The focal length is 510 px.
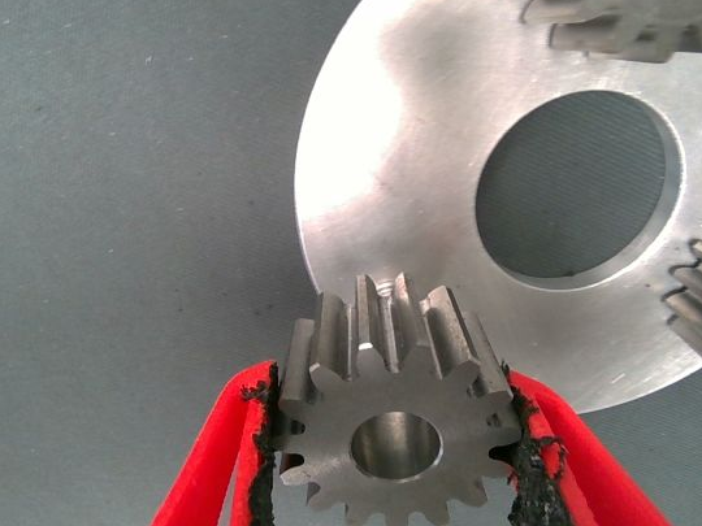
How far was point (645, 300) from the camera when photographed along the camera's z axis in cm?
14.1

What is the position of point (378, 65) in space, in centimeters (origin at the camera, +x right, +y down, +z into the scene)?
(0.6, -4.4, 11.3)

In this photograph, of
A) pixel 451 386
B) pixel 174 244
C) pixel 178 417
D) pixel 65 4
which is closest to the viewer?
pixel 451 386

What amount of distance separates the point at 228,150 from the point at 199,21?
2.9 cm

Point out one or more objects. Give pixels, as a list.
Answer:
- smaller gear (389,421)

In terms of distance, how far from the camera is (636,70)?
0.116 metres

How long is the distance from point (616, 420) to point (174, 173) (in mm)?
154

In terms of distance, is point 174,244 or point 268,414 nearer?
point 268,414

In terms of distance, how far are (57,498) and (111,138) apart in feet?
0.431

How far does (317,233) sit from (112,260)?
0.057 m

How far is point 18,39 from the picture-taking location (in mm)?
113

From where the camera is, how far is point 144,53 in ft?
0.378

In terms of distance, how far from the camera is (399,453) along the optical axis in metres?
0.091

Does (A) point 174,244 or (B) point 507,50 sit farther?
(A) point 174,244

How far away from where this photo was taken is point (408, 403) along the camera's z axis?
8.0 centimetres

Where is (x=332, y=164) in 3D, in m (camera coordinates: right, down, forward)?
(-0.005, -0.024, 0.122)

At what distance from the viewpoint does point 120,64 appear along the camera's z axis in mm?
116

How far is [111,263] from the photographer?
0.448 ft
